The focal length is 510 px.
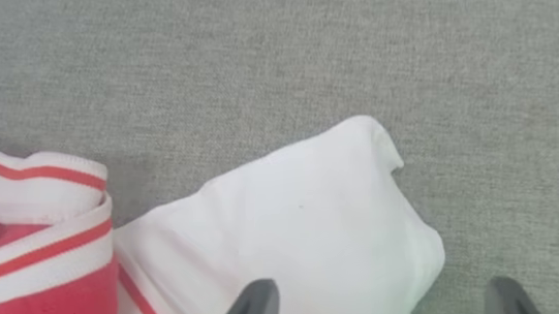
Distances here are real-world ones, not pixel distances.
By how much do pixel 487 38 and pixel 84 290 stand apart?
175 millimetres

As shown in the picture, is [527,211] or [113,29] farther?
[113,29]

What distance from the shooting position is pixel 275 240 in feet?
0.556

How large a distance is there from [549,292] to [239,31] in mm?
161

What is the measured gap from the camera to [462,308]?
154 mm

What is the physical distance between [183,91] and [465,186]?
0.387 ft

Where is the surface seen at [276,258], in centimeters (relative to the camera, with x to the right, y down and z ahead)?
(-0.1, 3.3, 16.7)

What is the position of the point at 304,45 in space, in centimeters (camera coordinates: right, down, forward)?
(1.1, -4.6, 21.8)

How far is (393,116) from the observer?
7.64 inches

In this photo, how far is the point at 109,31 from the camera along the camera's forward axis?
241 mm

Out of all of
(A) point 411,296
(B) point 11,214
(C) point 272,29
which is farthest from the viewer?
(C) point 272,29

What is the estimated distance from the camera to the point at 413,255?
6.19 inches

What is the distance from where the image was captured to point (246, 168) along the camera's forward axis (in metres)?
0.182

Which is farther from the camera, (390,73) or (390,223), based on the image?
(390,73)

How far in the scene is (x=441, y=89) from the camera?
0.642 feet

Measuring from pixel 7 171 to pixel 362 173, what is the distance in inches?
4.94

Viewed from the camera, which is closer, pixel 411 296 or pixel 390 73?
pixel 411 296

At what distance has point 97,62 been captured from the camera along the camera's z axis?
23.3cm

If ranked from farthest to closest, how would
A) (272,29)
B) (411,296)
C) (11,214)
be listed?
(272,29), (11,214), (411,296)

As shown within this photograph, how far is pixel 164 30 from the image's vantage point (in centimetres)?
23.5

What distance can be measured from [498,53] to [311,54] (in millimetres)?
76

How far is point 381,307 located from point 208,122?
0.100 meters

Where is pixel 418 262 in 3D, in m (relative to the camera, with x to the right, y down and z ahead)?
(0.044, 0.034, 0.156)
